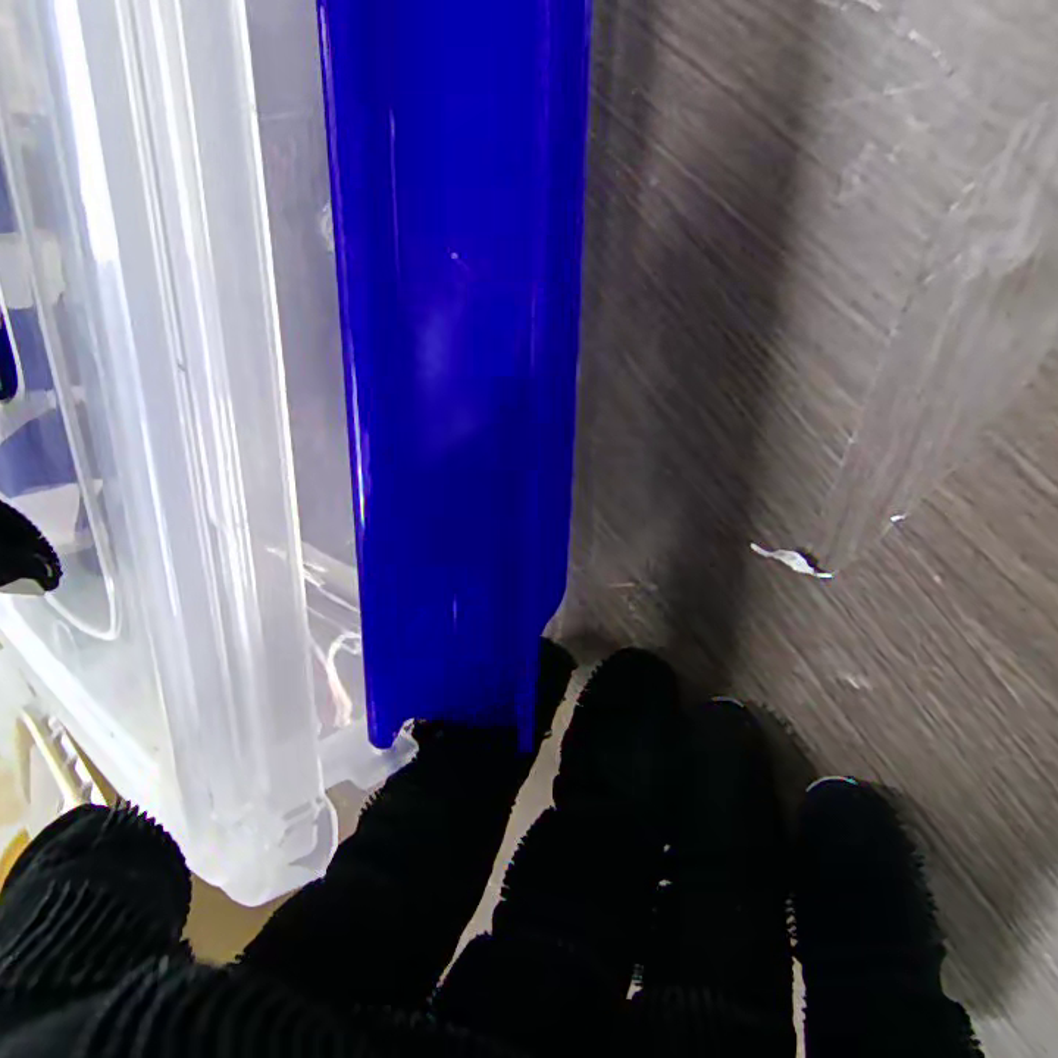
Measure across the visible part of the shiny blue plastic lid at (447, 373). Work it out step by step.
True size ≈ 2.8 cm
Edges: (346, 373), (576, 373)
Apparent size = 576 - 346 = 230 px
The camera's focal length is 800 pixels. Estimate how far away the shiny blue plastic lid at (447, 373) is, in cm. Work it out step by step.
Depth = focal length * true size / apparent size = 800 * 2.8 / 230 = 9.7 cm
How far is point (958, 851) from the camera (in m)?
0.112
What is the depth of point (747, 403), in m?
0.114
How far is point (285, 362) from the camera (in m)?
0.102
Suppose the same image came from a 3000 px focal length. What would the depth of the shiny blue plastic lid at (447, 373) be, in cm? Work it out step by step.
Depth = focal length * true size / apparent size = 3000 * 2.8 / 230 = 36.5 cm
